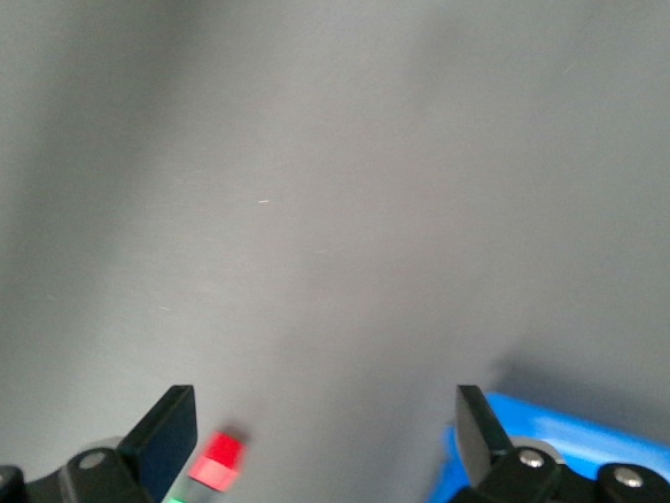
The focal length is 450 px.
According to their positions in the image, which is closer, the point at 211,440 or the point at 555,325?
the point at 555,325

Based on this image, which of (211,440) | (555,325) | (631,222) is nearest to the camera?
(631,222)

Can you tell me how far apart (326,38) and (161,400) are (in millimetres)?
320

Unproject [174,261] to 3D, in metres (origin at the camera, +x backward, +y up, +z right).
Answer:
(-0.421, -0.009, -0.150)

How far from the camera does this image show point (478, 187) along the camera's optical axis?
406 mm

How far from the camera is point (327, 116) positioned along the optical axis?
383 mm

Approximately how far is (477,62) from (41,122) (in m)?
0.375

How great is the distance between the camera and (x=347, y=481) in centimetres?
51.1

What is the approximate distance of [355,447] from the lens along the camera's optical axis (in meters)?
0.495

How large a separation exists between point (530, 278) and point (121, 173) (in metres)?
0.397

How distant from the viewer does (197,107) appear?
0.378 meters

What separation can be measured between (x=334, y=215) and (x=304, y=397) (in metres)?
0.202

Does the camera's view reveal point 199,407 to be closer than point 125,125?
No

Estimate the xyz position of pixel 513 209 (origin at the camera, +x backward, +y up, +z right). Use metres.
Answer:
(-0.414, 0.040, 0.169)

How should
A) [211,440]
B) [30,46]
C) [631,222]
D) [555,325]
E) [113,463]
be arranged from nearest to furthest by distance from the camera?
[113,463] < [30,46] < [631,222] < [555,325] < [211,440]

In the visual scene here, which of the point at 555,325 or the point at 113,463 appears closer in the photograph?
the point at 113,463

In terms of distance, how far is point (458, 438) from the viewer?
0.485ft

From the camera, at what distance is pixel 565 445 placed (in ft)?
1.378

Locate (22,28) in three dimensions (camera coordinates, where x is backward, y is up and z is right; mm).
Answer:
(-356, 179, -250)

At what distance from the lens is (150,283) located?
42.8 centimetres

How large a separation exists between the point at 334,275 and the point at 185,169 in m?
0.166

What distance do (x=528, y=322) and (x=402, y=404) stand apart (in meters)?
0.159

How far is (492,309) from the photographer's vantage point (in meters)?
0.445
